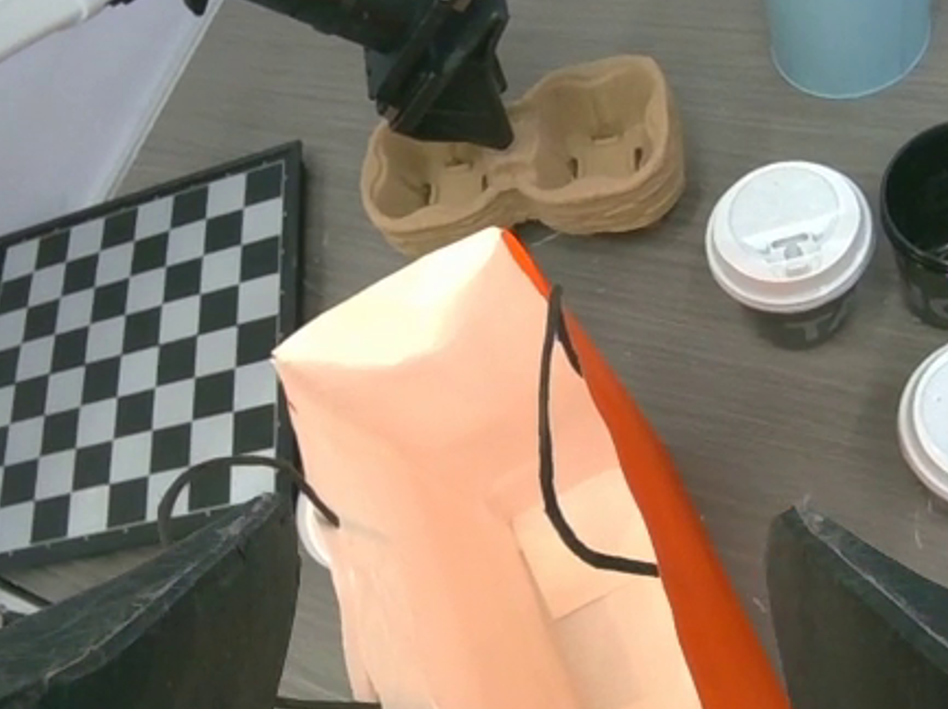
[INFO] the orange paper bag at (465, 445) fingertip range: 32.4 cm
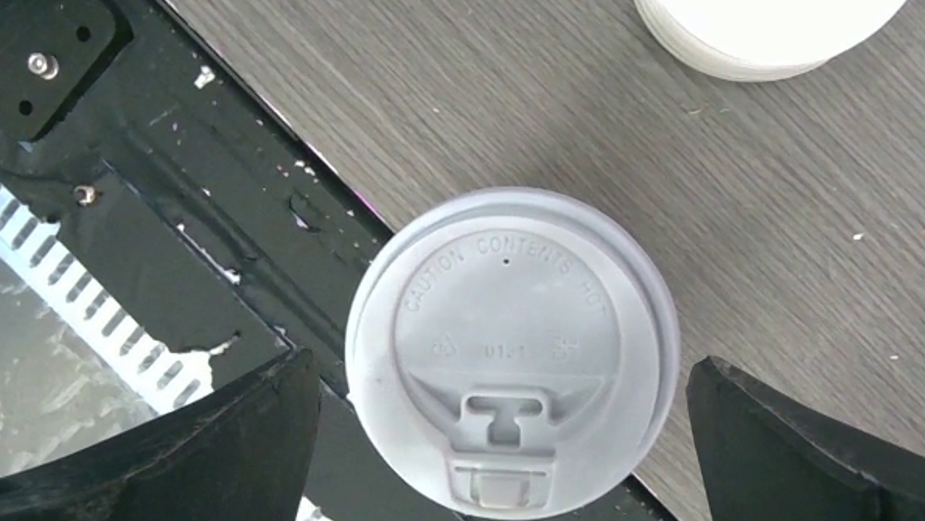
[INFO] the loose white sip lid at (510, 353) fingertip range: 1.4 cm
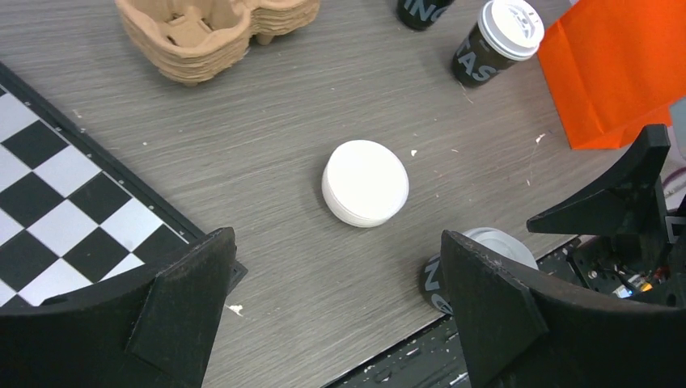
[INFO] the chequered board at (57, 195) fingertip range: 28.2 cm
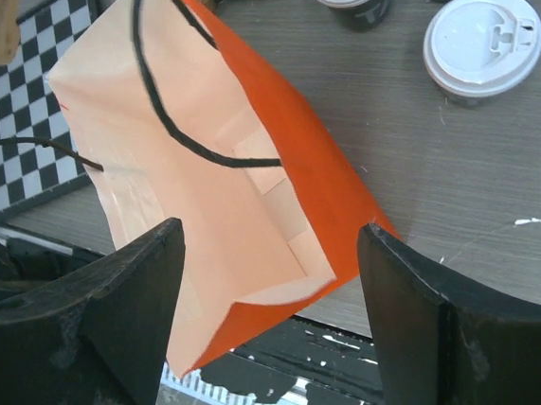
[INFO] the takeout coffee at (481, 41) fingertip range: 28.0 cm
